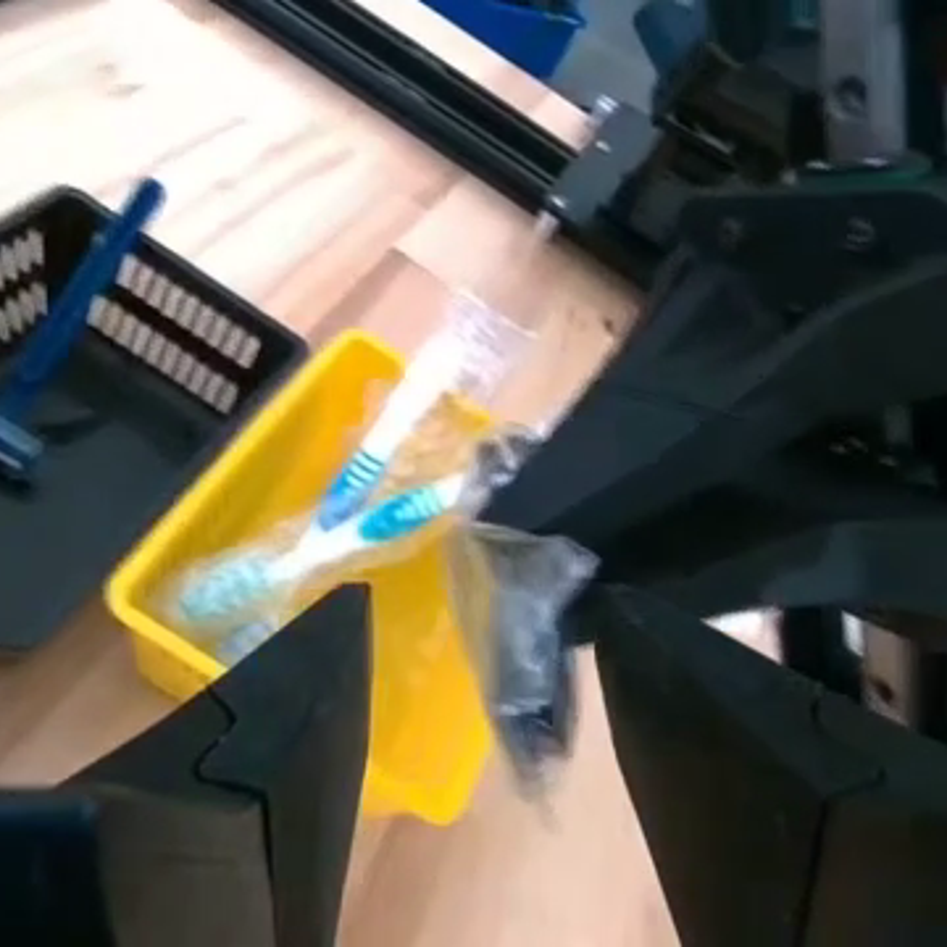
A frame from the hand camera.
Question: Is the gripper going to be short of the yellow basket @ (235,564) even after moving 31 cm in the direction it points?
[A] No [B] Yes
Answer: A

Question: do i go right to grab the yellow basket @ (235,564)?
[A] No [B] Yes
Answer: A

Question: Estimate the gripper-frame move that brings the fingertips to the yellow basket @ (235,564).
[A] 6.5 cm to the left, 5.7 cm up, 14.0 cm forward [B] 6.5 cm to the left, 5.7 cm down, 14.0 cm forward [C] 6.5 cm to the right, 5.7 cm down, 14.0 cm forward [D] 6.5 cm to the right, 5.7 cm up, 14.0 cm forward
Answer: B

